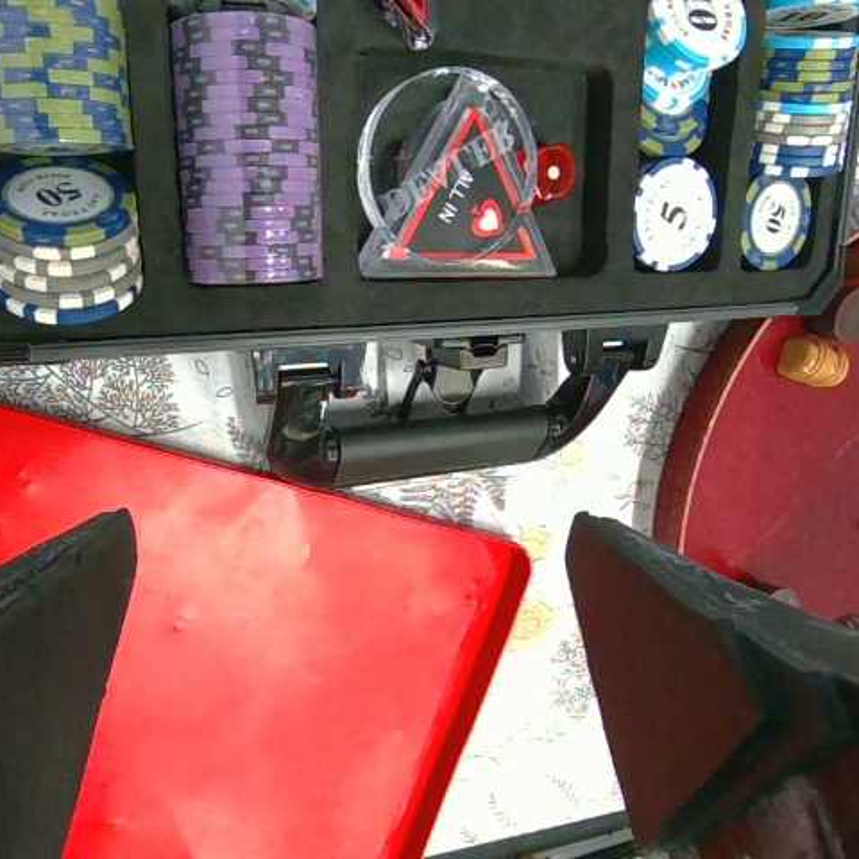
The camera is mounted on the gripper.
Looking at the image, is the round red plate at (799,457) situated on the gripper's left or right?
right

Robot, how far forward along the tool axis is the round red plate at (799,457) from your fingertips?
roughly 16.4 cm

